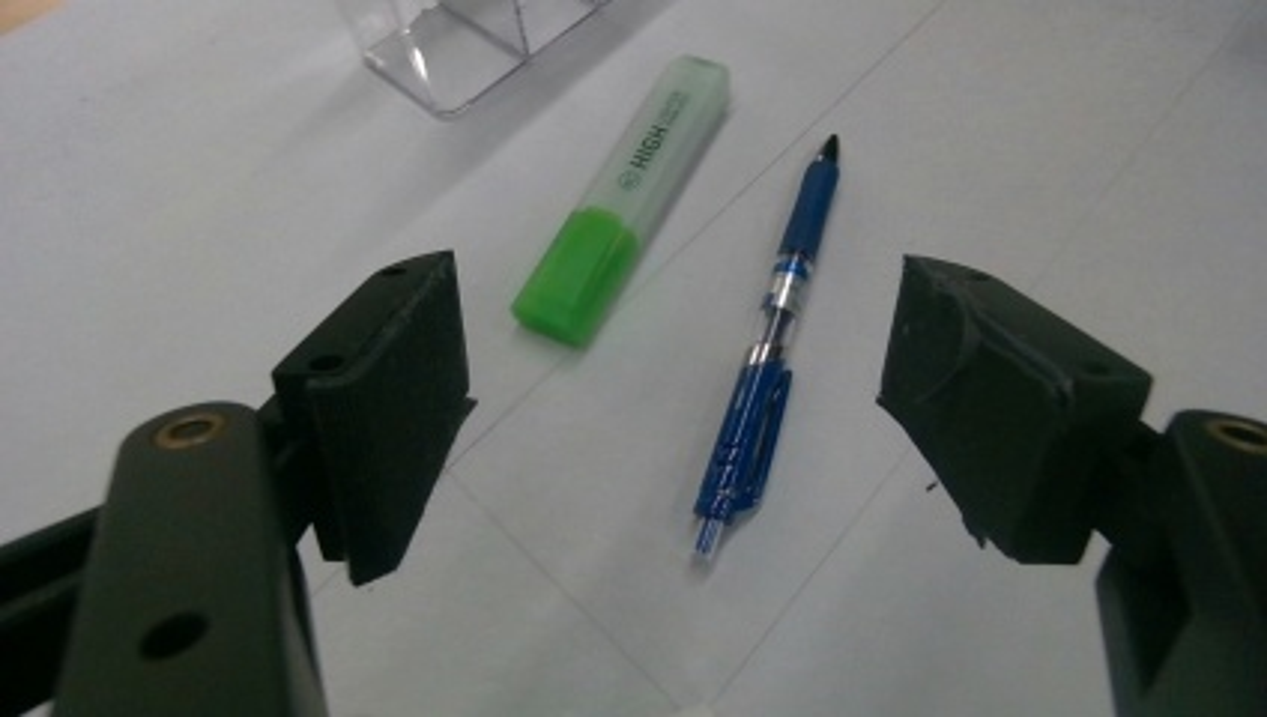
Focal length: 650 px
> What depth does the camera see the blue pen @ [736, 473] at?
Approx. 6.7 inches.
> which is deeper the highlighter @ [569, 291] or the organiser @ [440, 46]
The organiser.
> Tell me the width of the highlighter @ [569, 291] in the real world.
Approx. 1.0 inches.
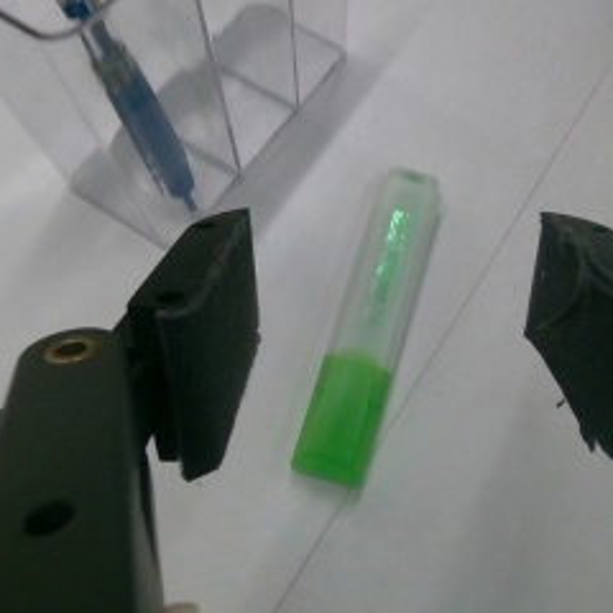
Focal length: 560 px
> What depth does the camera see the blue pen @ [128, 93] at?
Approx. 5.9 inches.
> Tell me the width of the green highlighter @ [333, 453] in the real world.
Approx. 1.0 inches.
